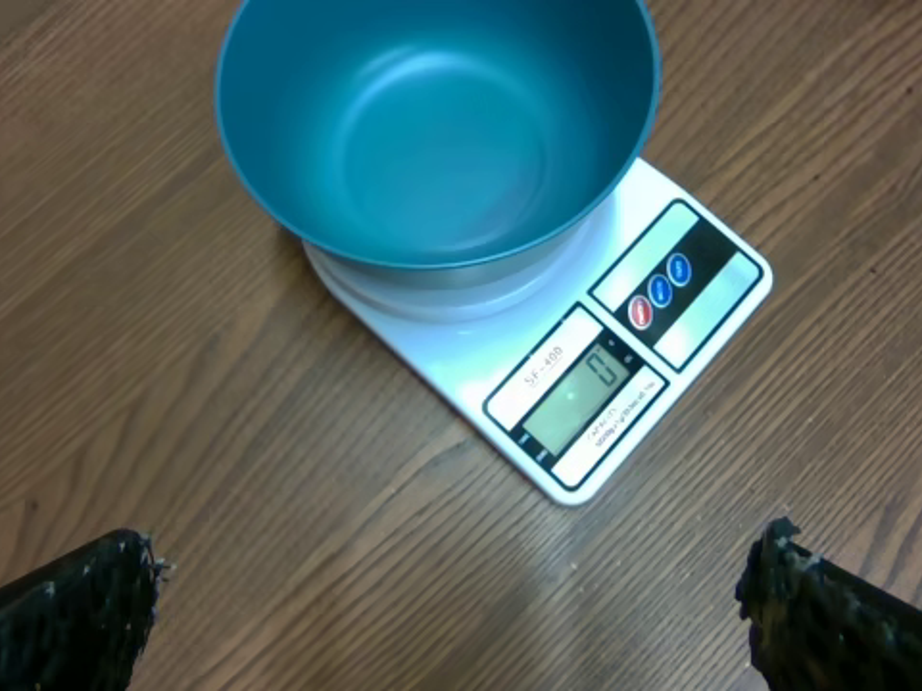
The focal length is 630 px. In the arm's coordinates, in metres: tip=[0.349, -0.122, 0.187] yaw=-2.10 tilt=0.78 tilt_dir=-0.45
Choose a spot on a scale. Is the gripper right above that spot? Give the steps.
Scale: at (728, 288)
Spot straight below the gripper: (486, 558)
Offset right in the image ≈ 0.114 m
Offset up in the image ≈ 0.120 m
Image right, in the arm's axes = (cos(yaw), sin(yaw)) = (cos(-2.10), sin(-2.10)) = (-0.505, -0.863)
Image up, in the arm's axes = (-sin(yaw), cos(yaw)) = (0.863, -0.505)
Move = offset right · image right + offset up · image up = 0.114 · (-0.505, -0.863) + 0.120 · (0.863, -0.505) = (0.046, -0.159) m
Target = tip + move = (0.349, -0.122) + (0.046, -0.159) = (0.395, -0.281) m
Distance to move = √(0.046² + (-0.159)²) = 0.166 m
Lined up (within 0.02 m)? 0.166 ≥ 0.02, so no
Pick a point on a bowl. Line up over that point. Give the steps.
Bowl: at (438, 133)
Spot straight below the gripper: (486, 558)
Offset right in the image ≈ -0.021 m
Offset up in the image ≈ 0.192 m
Image right, in the arm's axes = (cos(yaw), sin(yaw)) = (cos(-2.10), sin(-2.10)) = (-0.505, -0.863)
Image up, in the arm's axes = (-sin(yaw), cos(yaw)) = (0.863, -0.505)
Move = offset right · image right + offset up · image up = -0.021 · (-0.505, -0.863) + 0.192 · (0.863, -0.505) = (0.176, -0.079) m
Target = tip + move = (0.349, -0.122) + (0.176, -0.079) = (0.525, -0.201) m
Distance to move = √(0.176² + (-0.079)²) = 0.193 m
Lined up before the move (within 0.02 m)? 0.193 ≥ 0.02, so no
